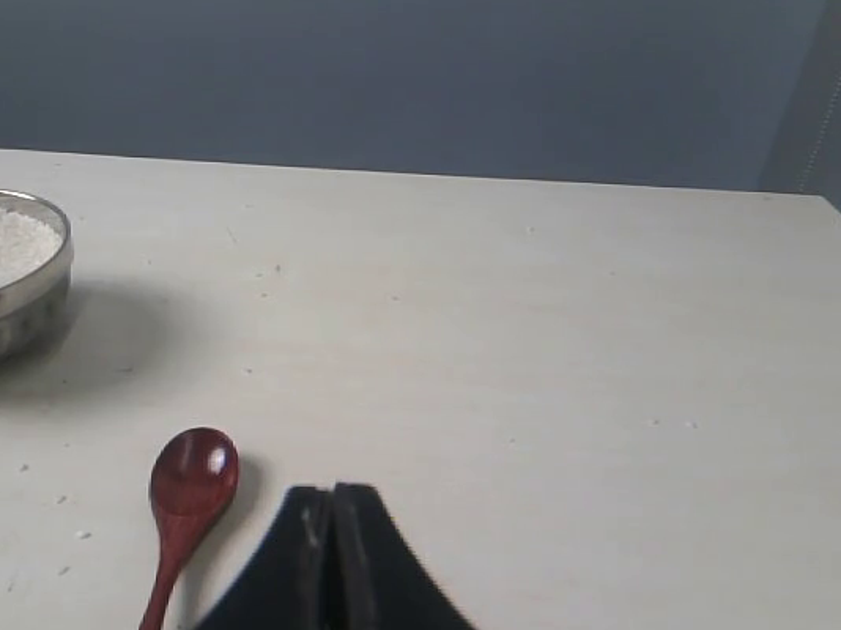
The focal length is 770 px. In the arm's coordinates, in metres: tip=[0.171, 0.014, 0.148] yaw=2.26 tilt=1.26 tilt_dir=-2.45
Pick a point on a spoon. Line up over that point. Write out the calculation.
Spoon: pixel (194, 476)
Where the gripper would land: below the image
Error right in the image ≈ -0.060 m
Error up in the image ≈ 0.160 m
Image right, in the arm's axes = (cos(yaw), sin(yaw)) = (cos(2.26), sin(2.26)) = (-0.636, 0.772)
Image up, in the arm's axes = (-sin(yaw), cos(yaw)) = (-0.772, -0.636)
Move = error right × image right + error up × image up = -0.060 × (-0.636, 0.772) + 0.160 × (-0.772, -0.636) = (-0.085, -0.148) m
Goal = tip + move = (0.171, 0.014) + (-0.085, -0.148) = (0.086, -0.134) m
Distance to move = √((-0.085)² + (-0.148)²) = 0.171 m
Lined up already (within 0.02 m)? 0.171 ≥ 0.02, so no
